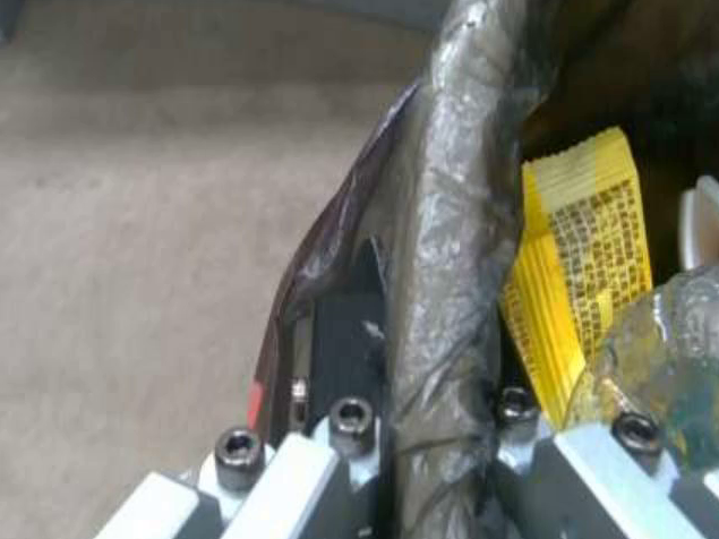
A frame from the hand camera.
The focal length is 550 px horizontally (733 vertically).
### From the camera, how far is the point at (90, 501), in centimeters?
About 37.8 centimeters

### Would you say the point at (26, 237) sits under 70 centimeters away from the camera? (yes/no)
Yes

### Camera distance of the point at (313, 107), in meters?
About 0.547 meters

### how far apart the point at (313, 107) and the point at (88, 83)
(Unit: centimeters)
About 24.7 centimeters

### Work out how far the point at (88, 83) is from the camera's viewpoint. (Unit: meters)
About 0.570 meters

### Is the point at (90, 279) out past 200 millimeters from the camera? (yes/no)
Yes

